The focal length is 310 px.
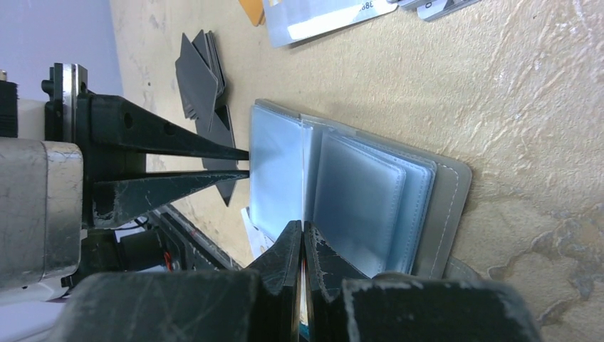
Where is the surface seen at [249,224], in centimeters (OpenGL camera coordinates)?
(-5.3, -4.5, -28.0)

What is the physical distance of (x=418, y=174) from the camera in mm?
129

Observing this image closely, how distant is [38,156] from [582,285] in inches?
6.66

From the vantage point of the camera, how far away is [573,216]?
0.319 feet

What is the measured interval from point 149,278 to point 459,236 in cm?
12.5

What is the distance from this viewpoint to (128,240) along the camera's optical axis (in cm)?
48.0

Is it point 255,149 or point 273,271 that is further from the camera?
point 255,149

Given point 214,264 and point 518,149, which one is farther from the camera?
point 214,264

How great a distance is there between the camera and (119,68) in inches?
24.77

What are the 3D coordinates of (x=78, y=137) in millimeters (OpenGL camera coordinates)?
(-100, 17, -133)

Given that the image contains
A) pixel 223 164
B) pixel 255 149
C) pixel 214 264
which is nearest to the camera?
pixel 255 149

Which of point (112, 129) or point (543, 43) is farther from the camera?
point (112, 129)

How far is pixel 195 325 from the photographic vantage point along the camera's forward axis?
30mm

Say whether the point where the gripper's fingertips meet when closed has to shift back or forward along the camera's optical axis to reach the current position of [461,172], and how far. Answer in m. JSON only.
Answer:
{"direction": "back", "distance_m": 0.028}

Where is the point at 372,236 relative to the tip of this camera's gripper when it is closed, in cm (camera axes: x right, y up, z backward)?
(3.4, -0.4, -0.5)

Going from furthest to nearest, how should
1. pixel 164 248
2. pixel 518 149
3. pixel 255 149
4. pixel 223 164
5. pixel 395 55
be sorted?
pixel 164 248 > pixel 223 164 > pixel 255 149 > pixel 395 55 > pixel 518 149

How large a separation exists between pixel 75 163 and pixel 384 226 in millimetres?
123

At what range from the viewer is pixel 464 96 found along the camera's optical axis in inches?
4.58

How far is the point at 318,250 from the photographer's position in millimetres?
100

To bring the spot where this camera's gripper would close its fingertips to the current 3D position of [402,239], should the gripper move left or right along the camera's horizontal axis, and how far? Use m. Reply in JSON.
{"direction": "right", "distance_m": 0.045}

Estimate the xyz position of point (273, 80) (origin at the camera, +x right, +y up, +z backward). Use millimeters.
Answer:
(-24, 65, -212)

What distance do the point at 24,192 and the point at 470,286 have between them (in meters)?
0.107

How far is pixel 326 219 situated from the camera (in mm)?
179

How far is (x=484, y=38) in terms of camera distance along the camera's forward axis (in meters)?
0.108

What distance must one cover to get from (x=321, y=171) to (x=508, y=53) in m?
0.102

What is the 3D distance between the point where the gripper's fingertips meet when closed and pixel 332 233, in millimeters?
34

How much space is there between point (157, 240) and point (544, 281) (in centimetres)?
52.0
